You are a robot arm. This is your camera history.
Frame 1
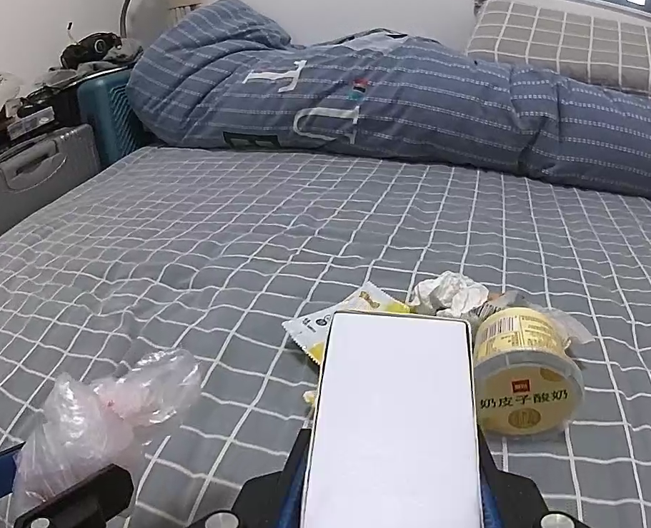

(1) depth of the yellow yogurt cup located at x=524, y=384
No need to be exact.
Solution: Maybe 25 centimeters.
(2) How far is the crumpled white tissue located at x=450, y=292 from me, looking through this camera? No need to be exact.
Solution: Around 39 centimeters.
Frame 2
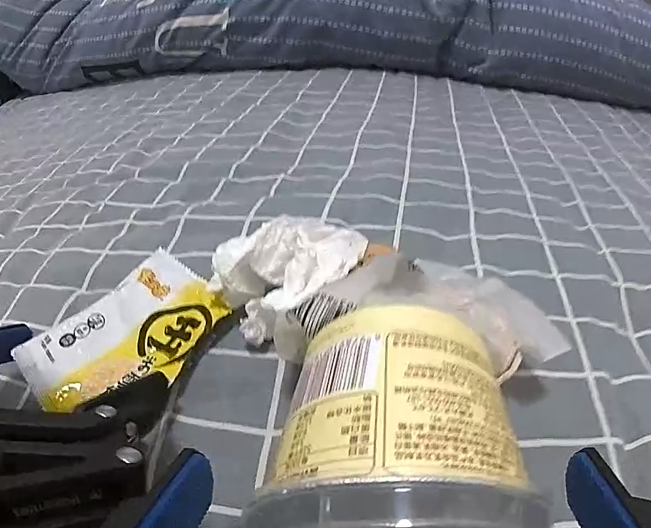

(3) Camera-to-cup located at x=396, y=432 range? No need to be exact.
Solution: It's about 9 centimeters away.
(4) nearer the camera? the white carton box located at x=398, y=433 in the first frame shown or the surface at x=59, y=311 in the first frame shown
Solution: The white carton box located at x=398, y=433 in the first frame shown is closer.
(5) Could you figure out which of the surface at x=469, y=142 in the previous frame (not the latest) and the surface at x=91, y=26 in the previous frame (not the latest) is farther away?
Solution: The surface at x=91, y=26 in the previous frame (not the latest) is farther.
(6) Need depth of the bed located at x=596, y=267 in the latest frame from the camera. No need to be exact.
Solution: Depth: 25 centimeters.
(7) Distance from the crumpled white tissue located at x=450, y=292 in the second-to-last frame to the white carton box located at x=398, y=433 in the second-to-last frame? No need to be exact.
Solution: ~31 centimeters
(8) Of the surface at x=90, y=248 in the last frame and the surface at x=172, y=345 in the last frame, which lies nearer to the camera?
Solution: The nearer one is the surface at x=172, y=345 in the last frame.
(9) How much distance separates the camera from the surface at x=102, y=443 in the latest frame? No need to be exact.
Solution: Depth: 11 centimeters.
